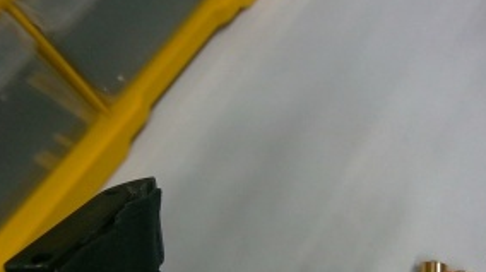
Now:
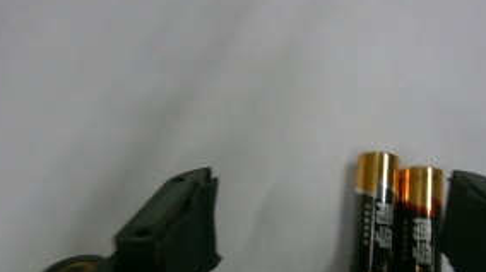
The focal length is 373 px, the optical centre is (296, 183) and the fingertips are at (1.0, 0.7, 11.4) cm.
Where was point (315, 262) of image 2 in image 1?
out of view
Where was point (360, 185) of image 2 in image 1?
out of view
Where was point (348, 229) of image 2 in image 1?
out of view
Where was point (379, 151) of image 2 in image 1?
[434, 260]
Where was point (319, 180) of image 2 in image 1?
out of view
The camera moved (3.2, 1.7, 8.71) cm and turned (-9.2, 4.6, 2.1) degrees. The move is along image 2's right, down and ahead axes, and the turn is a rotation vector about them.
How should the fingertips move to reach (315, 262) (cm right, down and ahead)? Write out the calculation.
In image 1: out of view, so can't triangulate
Estimated depth: about 12.3 cm
Right of the camera = (x - centre x) * depth / focal length = (315 - 296) * 12.3 / 373 = 0.6 cm
Down from the camera = (y - centre y) * depth / focal length = (262 - 183) * 12.3 / 373 = 2.6 cm
From the fingertips = (right, down, depth) - fingertips = (0.6, 2.6, 12.3) - (1.0, 0.7, 11.4) = (-0.4, 1.9, 0.9) cm
Between the fingers? no
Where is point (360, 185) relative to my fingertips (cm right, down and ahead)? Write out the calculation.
In image 1: out of view, so can't triangulate
Estimated depth: about 12.0 cm
Right of the camera = (x - centre x) * depth / focal length = (360 - 296) * 12.0 / 373 = 2.1 cm
Down from the camera = (y - centre y) * depth / focal length = (185 - 183) * 12.0 / 373 = 0.1 cm
From the fingertips = (right, down, depth) - fingertips = (2.1, 0.1, 12.0) - (1.0, 0.7, 11.4) = (1.1, -0.6, 0.6) cm
Between the fingers? maybe
